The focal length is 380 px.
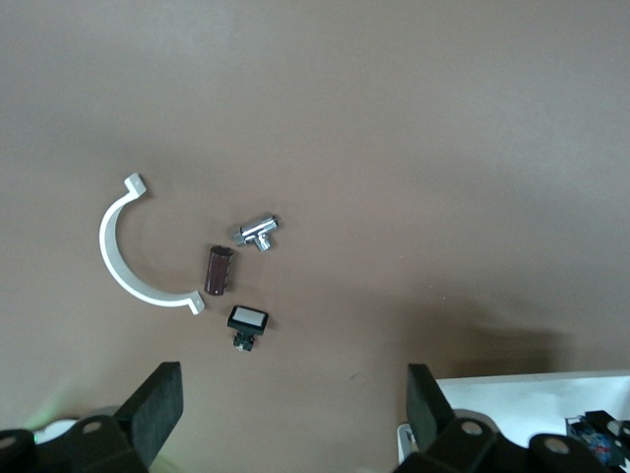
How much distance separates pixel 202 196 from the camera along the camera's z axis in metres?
0.487

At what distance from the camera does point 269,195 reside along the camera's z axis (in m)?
0.480

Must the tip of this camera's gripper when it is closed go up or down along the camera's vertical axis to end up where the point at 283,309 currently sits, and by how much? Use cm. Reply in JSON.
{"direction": "down", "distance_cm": 3.5}

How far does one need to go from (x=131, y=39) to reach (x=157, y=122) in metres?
0.092

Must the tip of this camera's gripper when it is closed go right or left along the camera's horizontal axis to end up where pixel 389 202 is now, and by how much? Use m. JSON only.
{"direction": "right", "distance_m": 0.098}

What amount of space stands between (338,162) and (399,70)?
0.121 meters

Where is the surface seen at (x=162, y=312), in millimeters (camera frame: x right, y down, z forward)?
(-225, 105, 552)

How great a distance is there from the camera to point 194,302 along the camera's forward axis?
519 millimetres

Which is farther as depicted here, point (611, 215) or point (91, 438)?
point (611, 215)

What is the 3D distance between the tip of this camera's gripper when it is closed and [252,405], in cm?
48.7

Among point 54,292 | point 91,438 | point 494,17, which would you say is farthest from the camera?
point 54,292

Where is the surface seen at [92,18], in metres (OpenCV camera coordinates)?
(-0.253, -0.249, 0.423)

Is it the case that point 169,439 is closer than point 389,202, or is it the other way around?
point 389,202

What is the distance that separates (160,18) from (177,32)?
0.072 ft

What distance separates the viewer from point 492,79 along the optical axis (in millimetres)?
417

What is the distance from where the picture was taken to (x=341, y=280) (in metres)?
0.514

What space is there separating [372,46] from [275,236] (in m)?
0.251

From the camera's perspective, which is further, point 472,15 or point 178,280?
point 178,280

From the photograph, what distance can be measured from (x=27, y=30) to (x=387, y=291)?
1.742ft

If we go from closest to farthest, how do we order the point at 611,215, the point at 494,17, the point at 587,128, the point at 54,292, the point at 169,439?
the point at 494,17 < the point at 587,128 < the point at 611,215 < the point at 54,292 < the point at 169,439

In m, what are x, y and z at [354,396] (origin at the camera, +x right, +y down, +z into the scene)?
(0.056, 0.237, 0.580)

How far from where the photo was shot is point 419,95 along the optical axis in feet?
1.404

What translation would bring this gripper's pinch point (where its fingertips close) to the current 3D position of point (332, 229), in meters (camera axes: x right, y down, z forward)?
(0.028, -0.077, 0.325)

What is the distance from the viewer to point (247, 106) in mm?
445

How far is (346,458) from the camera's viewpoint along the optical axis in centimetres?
62.5

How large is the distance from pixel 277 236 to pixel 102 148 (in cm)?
24.4

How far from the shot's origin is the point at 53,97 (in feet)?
1.496
